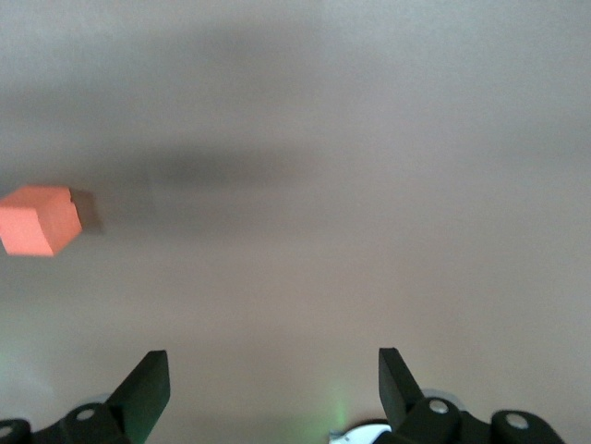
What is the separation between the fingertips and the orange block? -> 14.9 inches.
